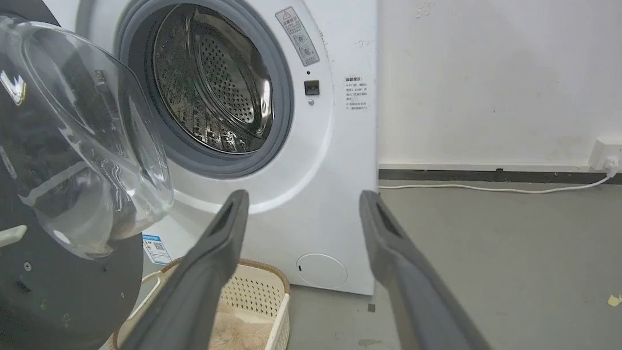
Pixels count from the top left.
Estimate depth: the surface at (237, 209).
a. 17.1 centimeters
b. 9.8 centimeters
b. 9.8 centimeters
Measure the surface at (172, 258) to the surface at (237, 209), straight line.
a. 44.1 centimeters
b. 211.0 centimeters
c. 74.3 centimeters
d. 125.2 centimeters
c. 74.3 centimeters
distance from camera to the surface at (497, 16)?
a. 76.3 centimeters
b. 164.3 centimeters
a. 76.3 centimeters
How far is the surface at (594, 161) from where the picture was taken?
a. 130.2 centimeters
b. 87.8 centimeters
b. 87.8 centimeters
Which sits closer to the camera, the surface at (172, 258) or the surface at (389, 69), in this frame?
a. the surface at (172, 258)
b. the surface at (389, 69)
a. the surface at (172, 258)
